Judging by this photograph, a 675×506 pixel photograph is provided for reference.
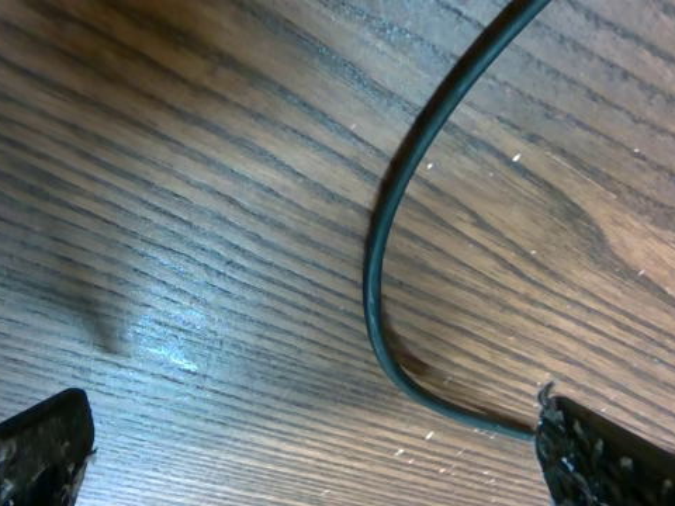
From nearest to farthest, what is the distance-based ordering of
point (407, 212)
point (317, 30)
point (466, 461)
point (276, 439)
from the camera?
1. point (317, 30)
2. point (407, 212)
3. point (276, 439)
4. point (466, 461)

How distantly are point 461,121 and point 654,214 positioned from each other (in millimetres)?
60

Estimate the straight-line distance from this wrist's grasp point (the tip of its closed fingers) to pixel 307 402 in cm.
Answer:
3.1

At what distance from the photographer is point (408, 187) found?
99mm

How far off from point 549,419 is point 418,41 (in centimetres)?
7.9

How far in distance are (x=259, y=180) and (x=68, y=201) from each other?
0.037 metres

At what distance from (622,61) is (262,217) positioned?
3.16 inches

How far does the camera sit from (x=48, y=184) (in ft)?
0.278

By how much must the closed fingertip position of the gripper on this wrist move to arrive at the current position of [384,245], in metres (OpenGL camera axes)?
(0.015, 0.036, -0.008)

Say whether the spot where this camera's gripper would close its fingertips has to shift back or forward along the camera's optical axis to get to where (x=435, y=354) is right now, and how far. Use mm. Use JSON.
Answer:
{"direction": "forward", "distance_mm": 30}

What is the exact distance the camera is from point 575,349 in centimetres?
13.4

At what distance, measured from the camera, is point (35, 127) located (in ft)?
0.261

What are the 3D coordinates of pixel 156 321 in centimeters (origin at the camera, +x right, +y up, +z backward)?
(-4.2, -1.6, -10.4)

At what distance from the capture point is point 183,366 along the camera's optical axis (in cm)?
11.1

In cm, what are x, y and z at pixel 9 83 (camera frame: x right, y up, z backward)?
(-5.6, 2.9, -7.5)

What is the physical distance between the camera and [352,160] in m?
0.094

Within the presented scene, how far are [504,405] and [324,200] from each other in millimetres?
90

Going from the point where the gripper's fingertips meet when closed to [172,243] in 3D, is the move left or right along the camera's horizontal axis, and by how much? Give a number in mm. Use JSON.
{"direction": "left", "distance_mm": 30}

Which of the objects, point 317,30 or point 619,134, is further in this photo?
point 619,134

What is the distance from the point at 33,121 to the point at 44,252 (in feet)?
0.088

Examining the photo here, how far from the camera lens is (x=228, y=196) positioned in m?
0.093

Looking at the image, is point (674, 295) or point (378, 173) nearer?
point (378, 173)

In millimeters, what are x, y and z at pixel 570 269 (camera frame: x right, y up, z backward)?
(60, -4, -119)

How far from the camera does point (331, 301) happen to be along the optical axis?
110 millimetres

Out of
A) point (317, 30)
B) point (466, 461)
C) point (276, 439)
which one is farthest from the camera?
point (466, 461)

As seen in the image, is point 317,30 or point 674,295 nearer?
point 317,30

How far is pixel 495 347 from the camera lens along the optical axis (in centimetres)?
12.8
